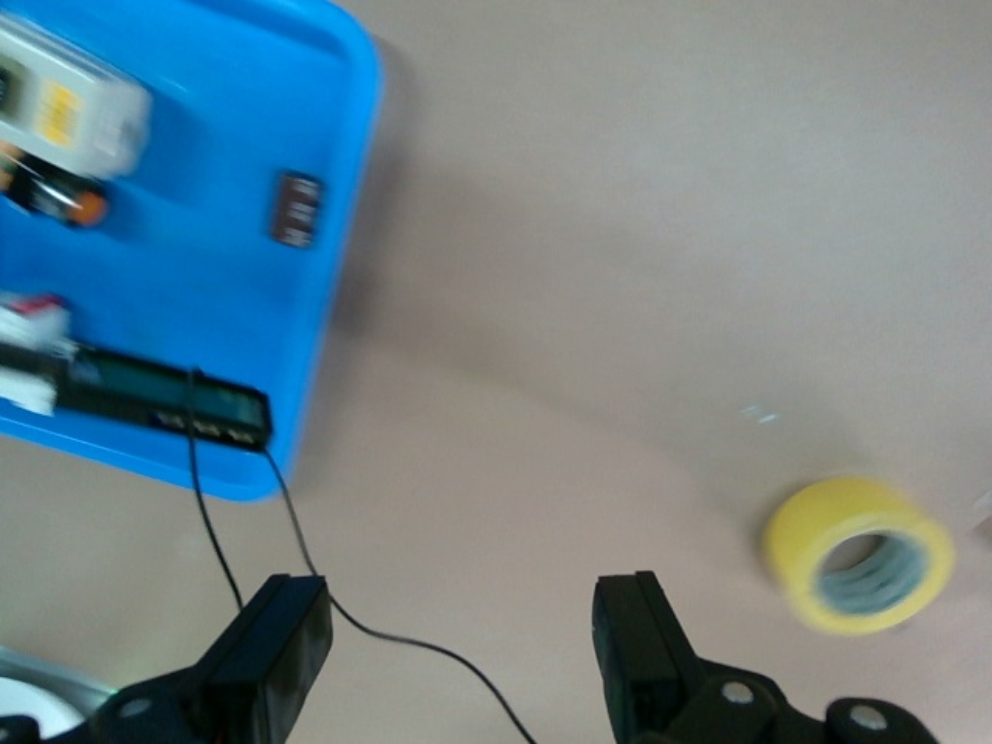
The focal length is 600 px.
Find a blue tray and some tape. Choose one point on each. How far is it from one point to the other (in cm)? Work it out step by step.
Blue tray: pixel (264, 86), depth: about 36.2 cm
Tape: pixel (873, 595), depth: about 45.2 cm
Difference across the image: about 54.7 cm
Depth difference = 45.2 - 36.2 = 9.0 cm
Total distance = sqrt(difference across the image^2 + depth difference^2) = sqrt(54.7^2 + 9.0^2) = 55.4 cm
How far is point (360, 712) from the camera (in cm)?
55.1
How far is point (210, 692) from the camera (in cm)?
10.9
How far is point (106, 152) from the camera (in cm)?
34.4
